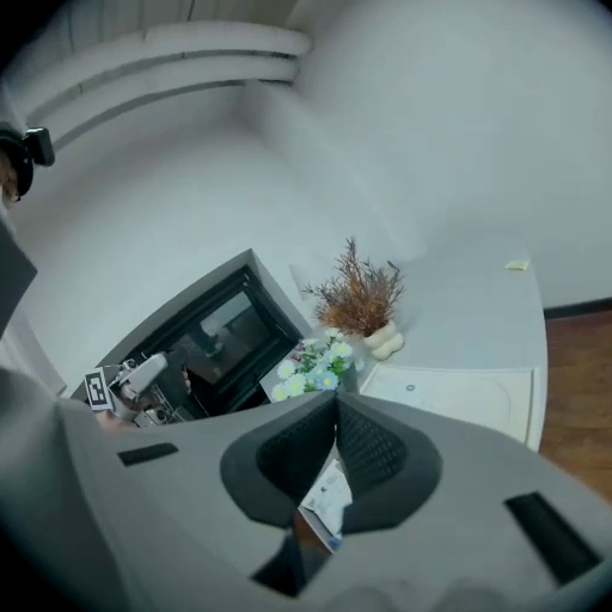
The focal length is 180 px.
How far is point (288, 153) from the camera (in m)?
1.054
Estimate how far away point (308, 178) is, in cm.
111.0
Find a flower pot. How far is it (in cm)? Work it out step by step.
Pixel: (385, 341)
Edges: (371, 351), (400, 332)
Apparent size = √((400 - 371)² + (351 - 332)²) = 35 px
Real size ≈ 8.5 cm
Distance from the camera = focal length · real size / apparent size = 180 · 8.5 / 35 = 43.7 cm
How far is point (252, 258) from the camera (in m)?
1.028
